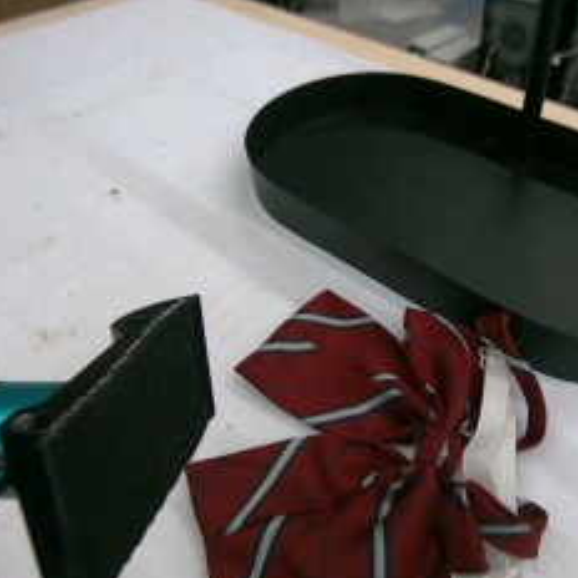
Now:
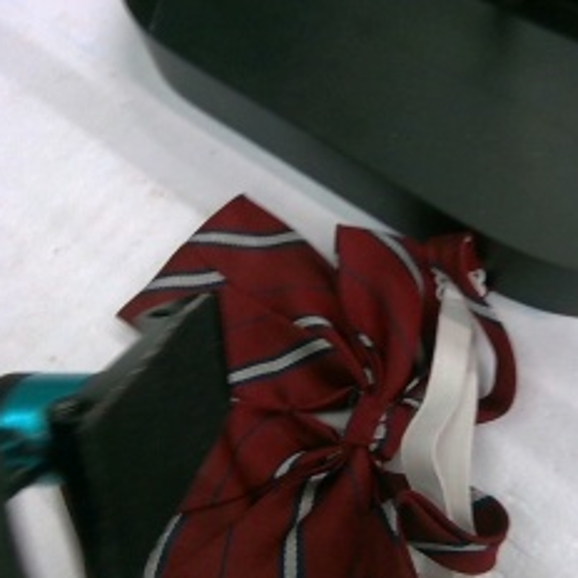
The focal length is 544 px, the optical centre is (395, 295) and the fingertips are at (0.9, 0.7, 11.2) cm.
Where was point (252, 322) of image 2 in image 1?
[338, 379]
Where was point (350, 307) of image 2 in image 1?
[416, 365]
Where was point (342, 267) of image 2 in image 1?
[410, 338]
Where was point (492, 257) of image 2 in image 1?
[522, 333]
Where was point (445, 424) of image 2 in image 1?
[495, 444]
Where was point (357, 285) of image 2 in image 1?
[421, 350]
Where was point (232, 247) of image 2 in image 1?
[322, 325]
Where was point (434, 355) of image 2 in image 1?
[482, 401]
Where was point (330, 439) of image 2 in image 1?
[403, 460]
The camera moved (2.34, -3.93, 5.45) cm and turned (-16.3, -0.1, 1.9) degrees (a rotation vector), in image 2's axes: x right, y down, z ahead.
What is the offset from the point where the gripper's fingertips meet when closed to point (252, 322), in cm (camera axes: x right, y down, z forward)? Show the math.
In image 1: (338, 379)
Lens distortion: small
With the camera's turn undone = (338, 379) rotated by (16.3, 0.1, -1.9) degrees = (339, 225)
Parallax in y = 225 − 322 = -97 px
Pixels from centre = 225 − 295 = -70 px
Depth = (focal length × move down − pixels from centre × move ahead) / parallax = (544 × (-3.93) − (-70) × 5.45) / (-97) = (-2137.92 − (-381.5)) / (-97) = -1756.42 / (-97) = 18.1 cm
Right of the camera = (x − centre x) × depth / focal length = (252 − 395) × 18.1 / 544 = -4.8 cm
Down from the camera = (y − centre y) × depth / focal length = (322 − 295) × 18.1 / 544 = 0.9 cm
Offset = (right, down, depth) − fingertips = (-4.8, 0.9, 18.1) − (0.9, 0.7, 11.2) = (-5.7, 0.2, 6.9) cm
Is that point where the fingertips would close? no
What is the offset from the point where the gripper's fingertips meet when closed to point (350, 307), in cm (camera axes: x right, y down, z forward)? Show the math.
In image 1: (416, 365)
Lens distortion: small
With the camera's turn undone = (416, 365) rotated by (16.3, 0.1, -1.9) degrees = (417, 208)
Parallax in y = 208 − 307 = -99 px
Pixels from centre = 208 − 295 = -87 px
Depth = (focal length × move down − pixels from centre × move ahead) / parallax = (544 × (-3.93) − (-87) × 5.45) / (-99) = (-2137.92 − (-474.15)) / (-99) = -1663.77 / (-99) = 16.8 cm
Right of the camera = (x − centre x) × depth / focal length = (350 − 395) × 16.8 / 544 = -1.4 cm
Down from the camera = (y − centre y) × depth / focal length = (307 − 295) × 16.8 / 544 = 0.4 cm
Offset = (right, down, depth) − fingertips = (-1.4, 0.4, 16.8) − (0.9, 0.7, 11.2) = (-2.3, -0.3, 5.6) cm
Is that point where the fingertips would close? no
